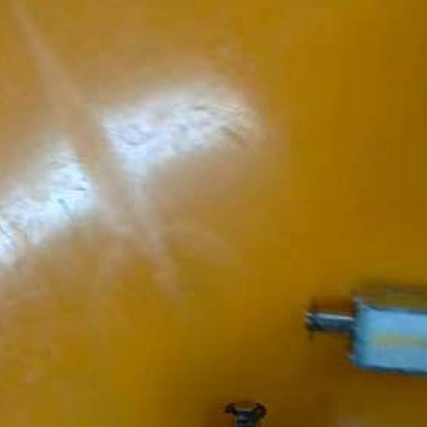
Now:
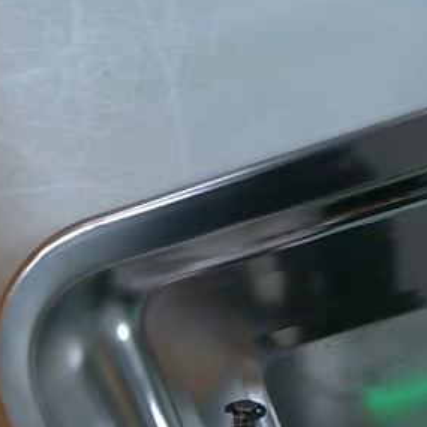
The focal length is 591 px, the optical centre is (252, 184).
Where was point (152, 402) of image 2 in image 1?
out of view
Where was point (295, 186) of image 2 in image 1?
out of view
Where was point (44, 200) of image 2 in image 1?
out of view
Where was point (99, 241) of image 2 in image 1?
out of view
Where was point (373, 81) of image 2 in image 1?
out of view
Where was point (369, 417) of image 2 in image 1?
out of view
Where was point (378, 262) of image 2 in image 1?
out of view
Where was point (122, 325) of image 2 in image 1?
out of view
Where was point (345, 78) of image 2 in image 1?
out of view
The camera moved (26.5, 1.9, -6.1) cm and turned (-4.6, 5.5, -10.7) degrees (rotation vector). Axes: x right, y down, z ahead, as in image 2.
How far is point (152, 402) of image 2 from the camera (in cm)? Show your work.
Match in image 1: out of view, so can't triangulate
Depth ≈ 17.2 cm
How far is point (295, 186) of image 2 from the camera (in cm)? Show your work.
Match in image 1: out of view, so can't triangulate
Depth ≈ 12.8 cm
